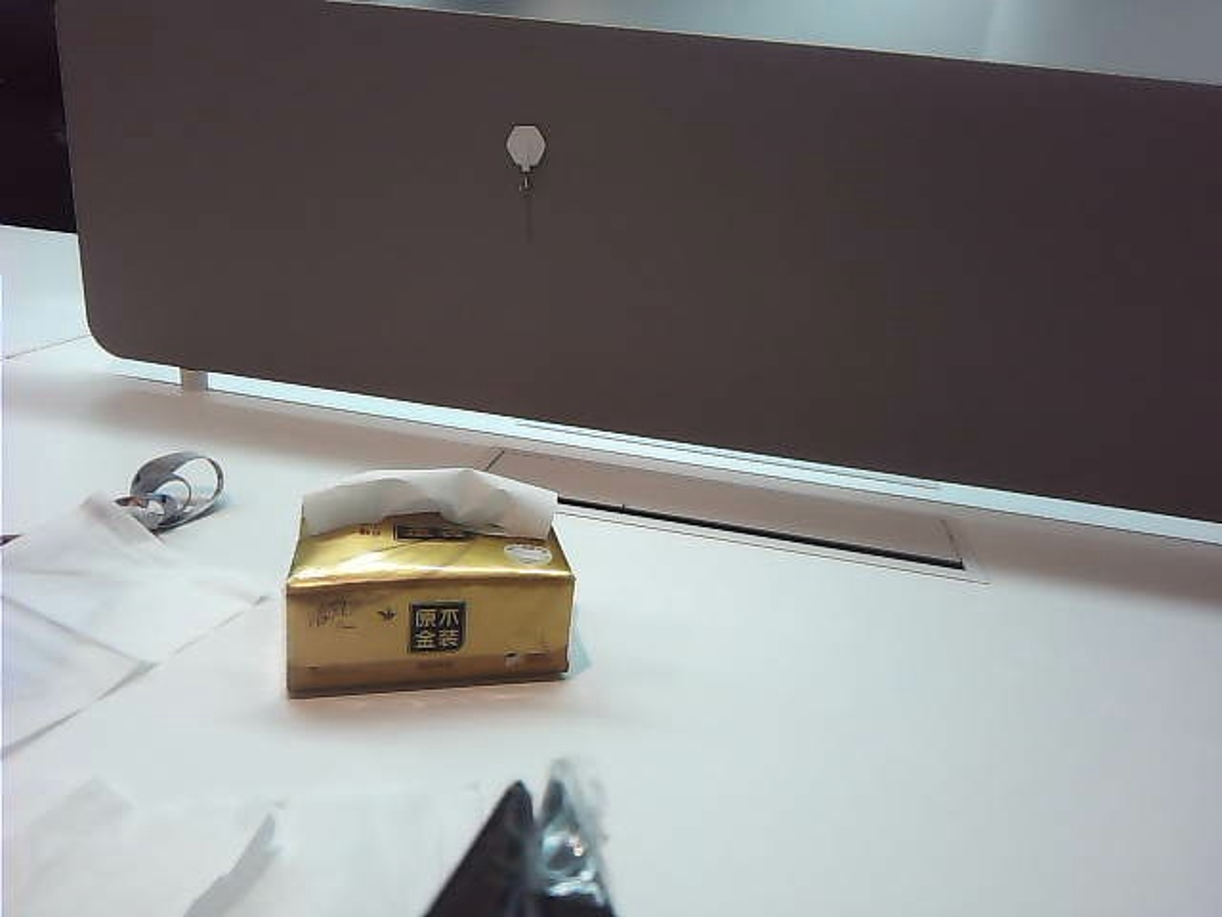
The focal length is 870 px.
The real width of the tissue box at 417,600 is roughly 9 centimetres.
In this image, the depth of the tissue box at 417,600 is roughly 41 centimetres.
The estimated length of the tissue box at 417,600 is 13 centimetres.
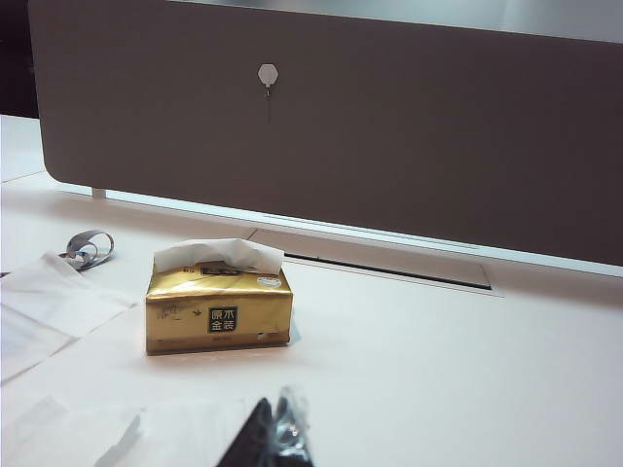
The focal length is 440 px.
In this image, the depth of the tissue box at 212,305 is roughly 41 centimetres.
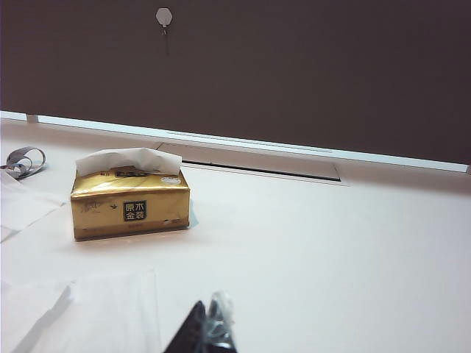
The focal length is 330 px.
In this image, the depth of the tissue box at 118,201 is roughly 39 centimetres.
